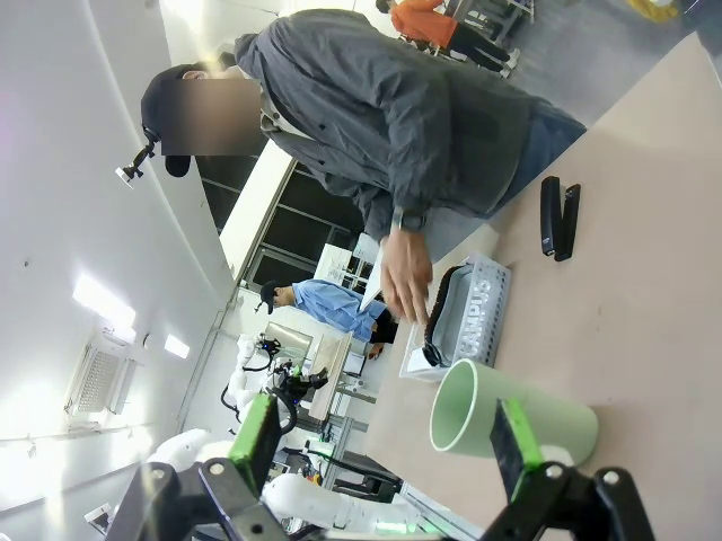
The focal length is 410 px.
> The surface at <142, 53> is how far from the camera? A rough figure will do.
199 cm
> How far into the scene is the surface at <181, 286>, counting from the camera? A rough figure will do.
389 cm
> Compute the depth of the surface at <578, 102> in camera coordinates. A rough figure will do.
225 cm
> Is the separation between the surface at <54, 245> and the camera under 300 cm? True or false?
True
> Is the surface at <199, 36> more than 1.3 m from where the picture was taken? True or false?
True
